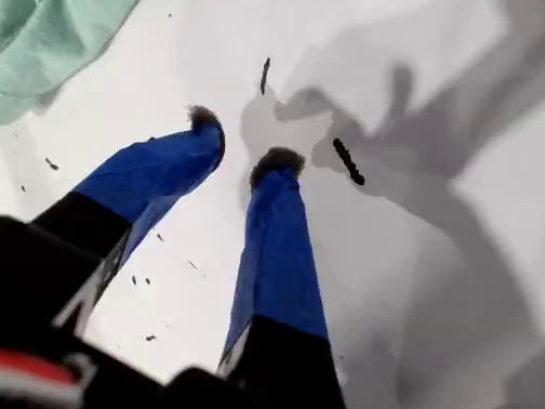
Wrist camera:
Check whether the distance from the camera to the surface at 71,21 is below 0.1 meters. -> Nope.
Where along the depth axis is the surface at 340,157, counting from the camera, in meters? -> The camera is 0.177 meters from the surface at 340,157.
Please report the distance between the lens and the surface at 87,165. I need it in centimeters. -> Roughly 25.8 centimeters from the viewpoint.
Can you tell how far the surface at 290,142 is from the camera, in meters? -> I'd say 0.187 meters.
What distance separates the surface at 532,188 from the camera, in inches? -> Maybe 5.8 inches.
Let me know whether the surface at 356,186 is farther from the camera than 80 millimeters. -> Yep.
